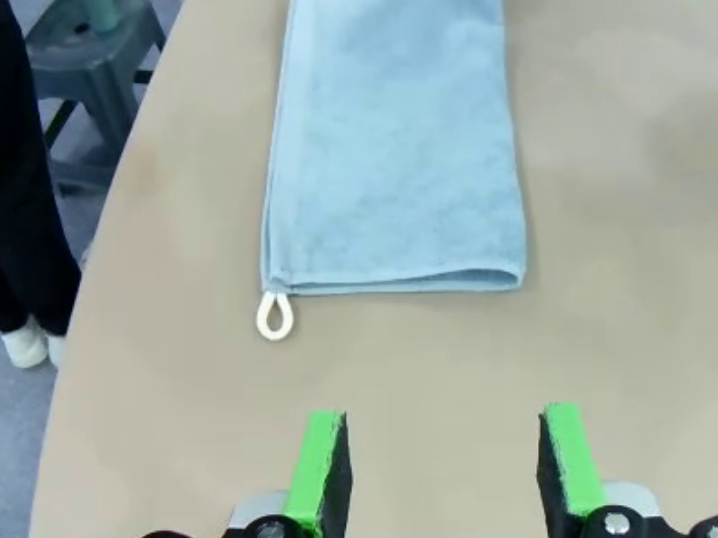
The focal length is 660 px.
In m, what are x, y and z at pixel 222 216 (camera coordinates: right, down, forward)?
(-0.095, -0.036, 0.447)

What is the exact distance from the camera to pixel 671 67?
1.759 feet

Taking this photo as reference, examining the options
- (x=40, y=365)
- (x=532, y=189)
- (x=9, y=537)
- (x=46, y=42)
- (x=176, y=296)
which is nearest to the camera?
(x=176, y=296)

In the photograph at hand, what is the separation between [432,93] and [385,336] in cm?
21.2

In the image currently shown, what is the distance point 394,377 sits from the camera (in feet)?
1.270

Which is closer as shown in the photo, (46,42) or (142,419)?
(142,419)

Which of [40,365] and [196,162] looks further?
[40,365]

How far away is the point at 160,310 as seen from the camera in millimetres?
409

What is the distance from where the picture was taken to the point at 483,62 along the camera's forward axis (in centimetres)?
52.1

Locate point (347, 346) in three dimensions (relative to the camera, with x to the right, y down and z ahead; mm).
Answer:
(-8, 47, 397)

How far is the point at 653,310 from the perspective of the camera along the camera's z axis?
40.9cm

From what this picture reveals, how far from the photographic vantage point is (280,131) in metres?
0.482

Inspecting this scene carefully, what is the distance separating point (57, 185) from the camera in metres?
1.562

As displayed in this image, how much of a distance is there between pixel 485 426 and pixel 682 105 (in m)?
0.342

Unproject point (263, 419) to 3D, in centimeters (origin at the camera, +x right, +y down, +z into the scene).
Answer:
(-5.6, 8.7, 37.4)

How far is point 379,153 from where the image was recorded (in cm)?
47.2

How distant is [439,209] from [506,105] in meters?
0.118

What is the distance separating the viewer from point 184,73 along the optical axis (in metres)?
0.521

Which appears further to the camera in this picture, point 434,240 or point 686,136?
point 686,136

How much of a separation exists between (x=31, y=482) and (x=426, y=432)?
3.779 ft

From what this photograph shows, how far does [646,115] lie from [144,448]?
45.5cm

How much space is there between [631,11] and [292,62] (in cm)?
33.8

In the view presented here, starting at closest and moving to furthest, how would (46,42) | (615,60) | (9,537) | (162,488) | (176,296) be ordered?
(162,488) < (176,296) < (615,60) < (9,537) < (46,42)
